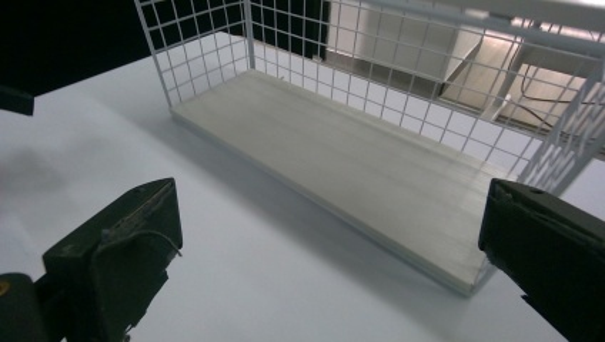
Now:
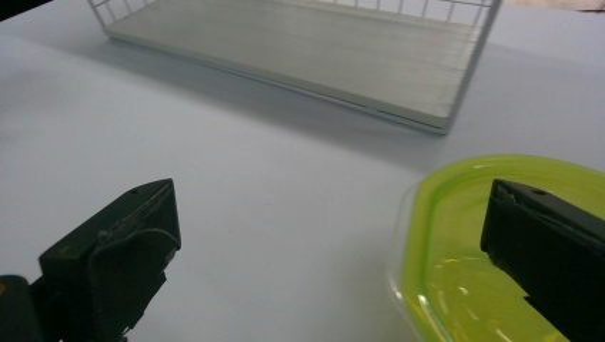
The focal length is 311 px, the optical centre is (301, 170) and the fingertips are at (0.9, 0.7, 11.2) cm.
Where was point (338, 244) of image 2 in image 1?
out of view
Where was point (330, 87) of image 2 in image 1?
[363, 222]
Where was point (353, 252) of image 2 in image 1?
out of view
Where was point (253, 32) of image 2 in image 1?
[301, 140]
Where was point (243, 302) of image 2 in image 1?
out of view
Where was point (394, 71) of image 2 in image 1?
[425, 217]
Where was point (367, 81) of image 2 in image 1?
[399, 223]
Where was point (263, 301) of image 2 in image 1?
out of view
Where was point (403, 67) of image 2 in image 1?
[436, 212]
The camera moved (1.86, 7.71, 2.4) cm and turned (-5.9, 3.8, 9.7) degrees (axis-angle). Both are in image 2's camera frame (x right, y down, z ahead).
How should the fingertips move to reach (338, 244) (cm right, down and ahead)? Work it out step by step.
Same point in image 1: out of view, so can't triangulate
Depth by eye ≈ 18.0 cm
Right of the camera = (x - centre x) × depth / focal length = (338 - 301) × 18.0 / 311 = 2.1 cm
Down from the camera = (y - centre y) × depth / focal length = (244 - 170) × 18.0 / 311 = 4.3 cm
Offset = (right, down, depth) - fingertips = (2.1, 4.3, 18.0) - (0.9, 0.7, 11.2) = (1.2, 3.6, 6.8) cm
Would closing now pinch that exact spot? no
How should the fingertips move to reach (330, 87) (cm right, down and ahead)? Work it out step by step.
Same point in image 1: (363, 222)
Lens distortion: small
Without the rotation = (363, 222) rotated by (5.9, -3.8, -9.7) degrees = (346, 180)
Disparity in y = 180 - 87 = 93 px
Pixels from centre = 180 - 170 = 10 px
Depth = (focal length × move down - pixels from centre × move ahead) / disparity = (311 × 7.71 - 10 × 2.4) / 93 = (2397.81 - 24) / 93 = 2373.81 / 93 = 25.5 cm
Right of the camera = (x - centre x) × depth / focal length = (330 - 301) × 25.5 / 311 = 2.4 cm
Down from the camera = (y - centre y) × depth / focal length = (87 - 170) × 25.5 / 311 = -6.8 cm
Offset = (right, down, depth) - fingertips = (2.4, -6.8, 25.5) - (0.9, 0.7, 11.2) = (1.5, -7.5, 14.3) cm
Would closing now pinch that exact spot? no
